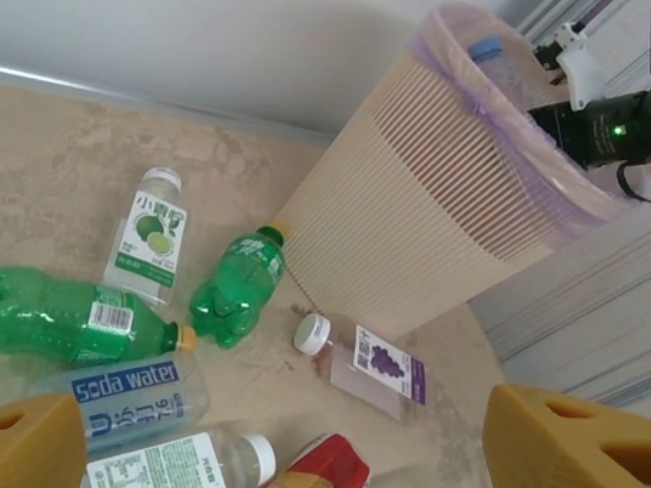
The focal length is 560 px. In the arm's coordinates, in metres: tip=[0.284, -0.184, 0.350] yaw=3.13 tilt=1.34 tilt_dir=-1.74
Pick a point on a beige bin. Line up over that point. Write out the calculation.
Beige bin: pixel (422, 213)
Going straight down, the gripper lands: below the image
Gap right in the image ~ 0.253 m
Gap up in the image ~ 0.333 m
Image right, in the arm's axes = (cos(yaw), sin(yaw)) = (cos(3.13), sin(3.13)) = (-1.000, 0.012)
Image up, in the arm's axes = (-sin(yaw), cos(yaw)) = (-0.012, -1.000)
Move = gap right * image right + gap up * image up = 0.253 * (-1.000, 0.012) + 0.333 * (-0.012, -1.000) = (-0.257, -0.330) m
Goal = tip + move = (0.284, -0.184) + (-0.257, -0.330) = (0.027, -0.514) m
Length of the move = sqrt((-0.257)**2 + (-0.330)**2) = 0.418 m
Lined up already (within 0.02 m)? 0.418 >= 0.02, so no
